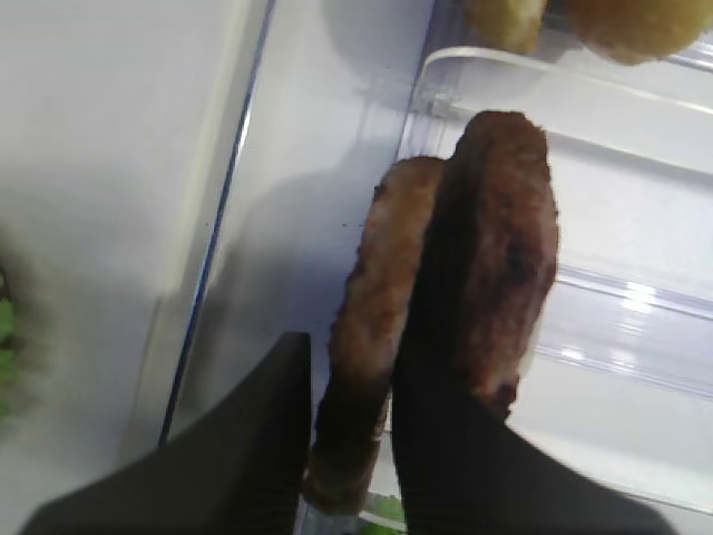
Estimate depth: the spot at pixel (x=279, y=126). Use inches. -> ~7.7 in.
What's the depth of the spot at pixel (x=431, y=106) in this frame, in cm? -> ~19.4 cm.
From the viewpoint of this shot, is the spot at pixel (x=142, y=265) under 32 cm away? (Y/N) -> Y.
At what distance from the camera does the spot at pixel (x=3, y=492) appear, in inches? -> ~7.9 in.
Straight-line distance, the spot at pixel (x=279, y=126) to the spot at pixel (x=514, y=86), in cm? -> ~8.5 cm.
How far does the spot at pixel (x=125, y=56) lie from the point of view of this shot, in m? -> ~0.194 m.
